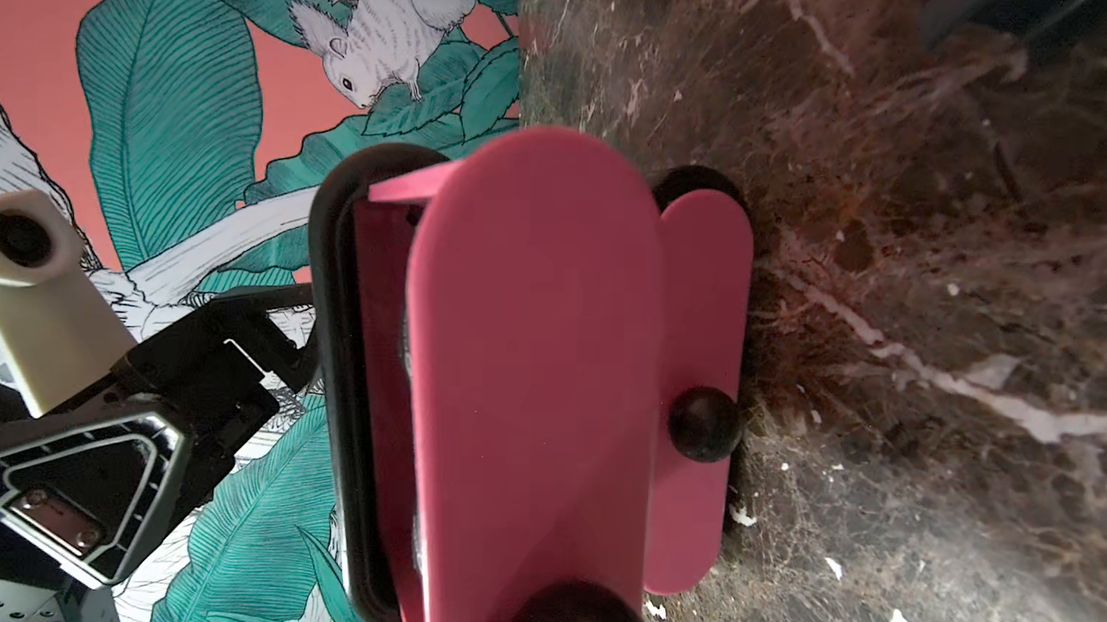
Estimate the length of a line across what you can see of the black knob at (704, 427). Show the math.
Actual span ≈ 3.0 cm
Endpoints: (704, 387), (704, 462)
Span in pixels = 462 - 387 = 75 px
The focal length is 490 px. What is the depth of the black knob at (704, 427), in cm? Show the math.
Distance from the camera = focal length × actual span / span in pixels = 490 × 3.0 / 75 = 19.6 cm
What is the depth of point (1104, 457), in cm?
11.4
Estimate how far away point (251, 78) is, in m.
0.640
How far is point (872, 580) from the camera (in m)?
0.175
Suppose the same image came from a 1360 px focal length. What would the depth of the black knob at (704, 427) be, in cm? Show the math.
Distance from the camera = focal length × actual span / span in pixels = 1360 × 3.0 / 75 = 54.4 cm
